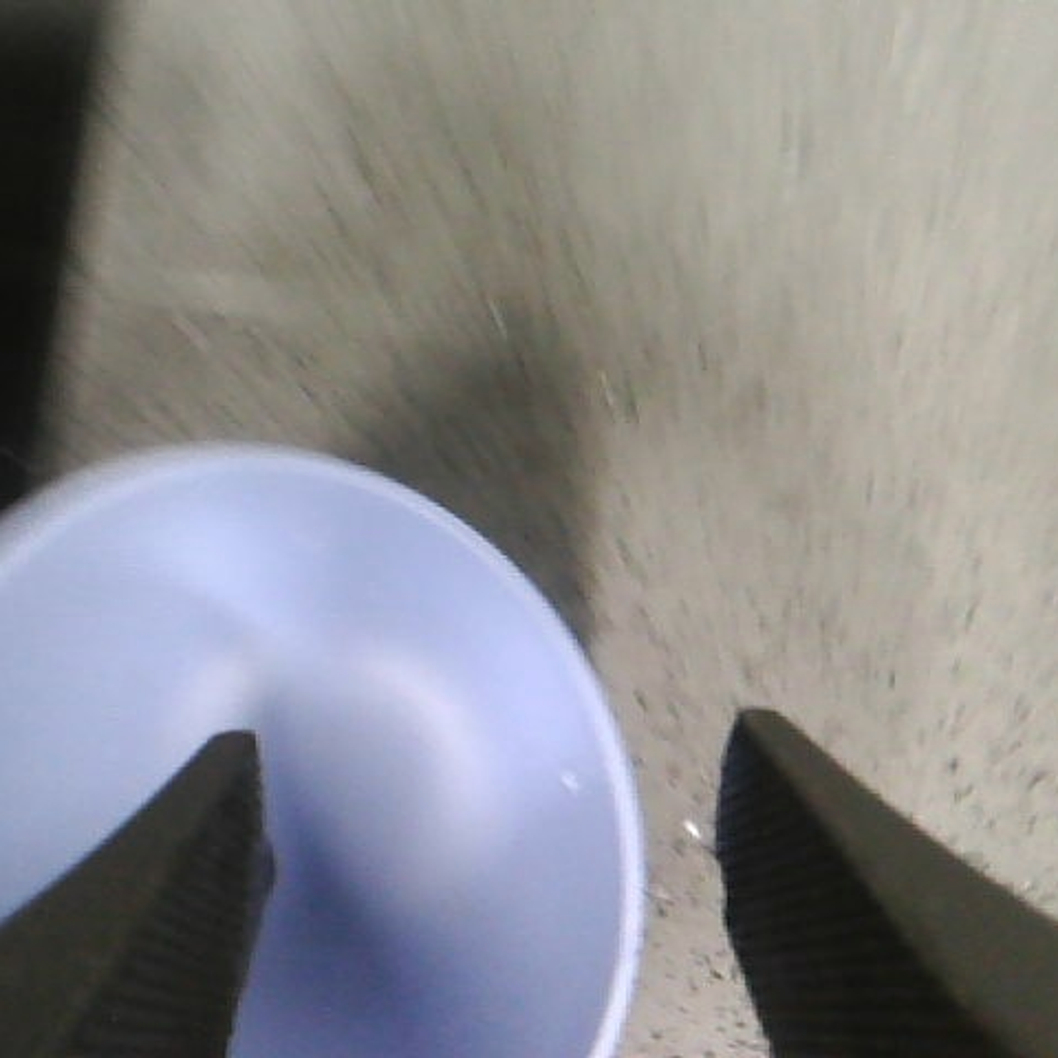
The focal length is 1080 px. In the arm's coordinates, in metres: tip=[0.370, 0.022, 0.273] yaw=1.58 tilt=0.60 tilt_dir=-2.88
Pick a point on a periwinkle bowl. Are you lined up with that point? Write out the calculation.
Periwinkle bowl: pixel (113, 728)
Where the gripper would land if lowered vertically: (578, 773)
Gap right in the picture ≈ -0.114 m
Gap up in the picture ≈ 0.013 m
Picture right, in the arm's axes = (cos(yaw), sin(yaw)) = (cos(1.58), sin(1.58)) = (-0.009, 1.000)
Picture up, in the arm's axes = (-sin(yaw), cos(yaw)) = (-1.000, -0.009)
Move = gap right × picture right + gap up × picture up = -0.114 × (-0.009, 1.000) + 0.013 × (-1.000, -0.009) = (-0.012, -0.114) m
New position = tip + move = (0.370, 0.022) + (-0.012, -0.114) = (0.358, -0.092) m
Distance to move = √((-0.012)² + (-0.114)²) = 0.115 m
Lined up (within 0.02 m)? 0.115 ≥ 0.02, so no
